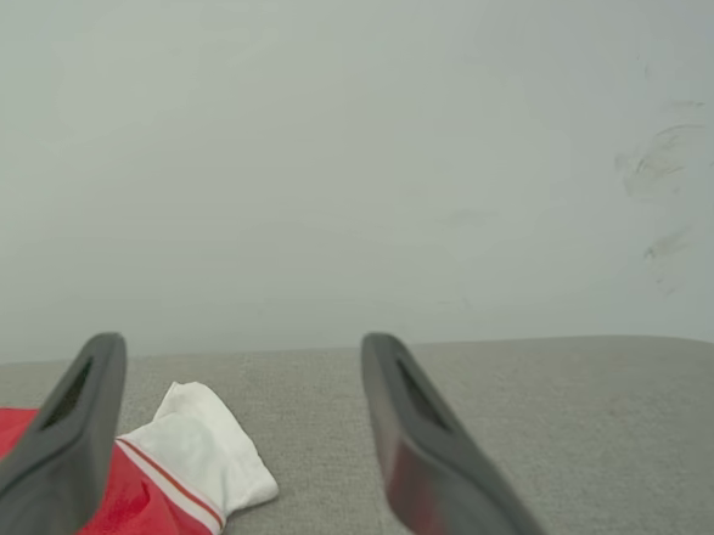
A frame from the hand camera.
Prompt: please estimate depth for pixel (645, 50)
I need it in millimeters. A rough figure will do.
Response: 648

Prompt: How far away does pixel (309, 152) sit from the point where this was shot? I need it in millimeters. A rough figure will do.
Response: 650

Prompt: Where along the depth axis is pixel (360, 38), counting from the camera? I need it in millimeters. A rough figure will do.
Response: 622

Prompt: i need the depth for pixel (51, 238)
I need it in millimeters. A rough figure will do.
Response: 650

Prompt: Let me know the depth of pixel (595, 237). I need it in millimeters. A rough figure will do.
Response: 699

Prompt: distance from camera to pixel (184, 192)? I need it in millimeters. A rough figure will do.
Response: 649

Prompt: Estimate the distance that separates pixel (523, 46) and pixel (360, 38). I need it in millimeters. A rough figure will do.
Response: 158

